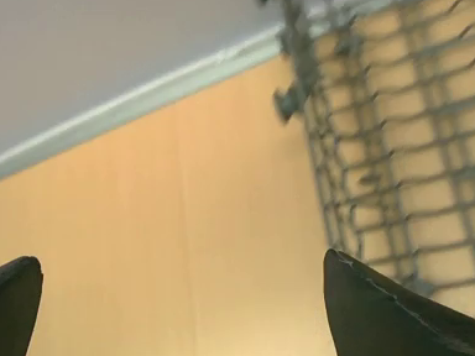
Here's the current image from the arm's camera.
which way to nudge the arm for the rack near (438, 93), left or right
right

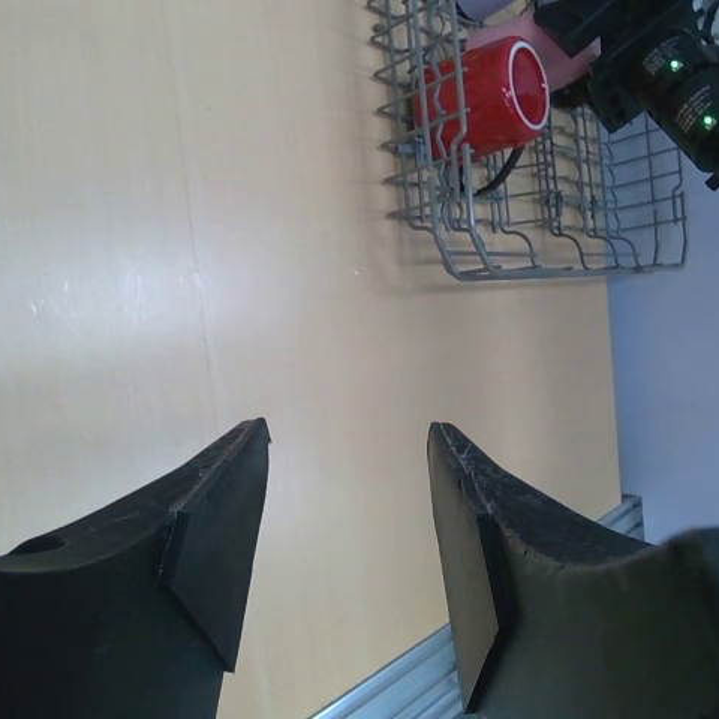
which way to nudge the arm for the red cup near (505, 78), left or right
right

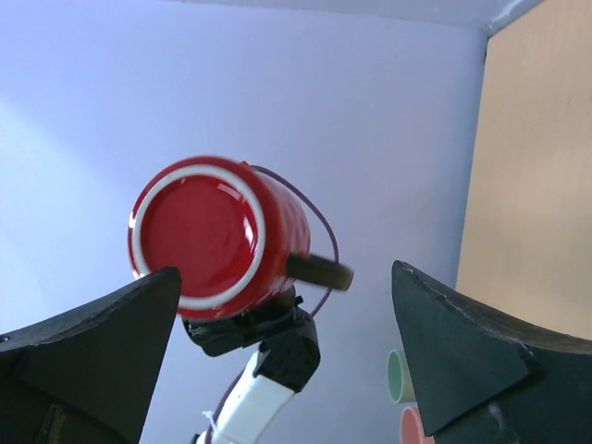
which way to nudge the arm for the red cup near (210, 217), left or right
left

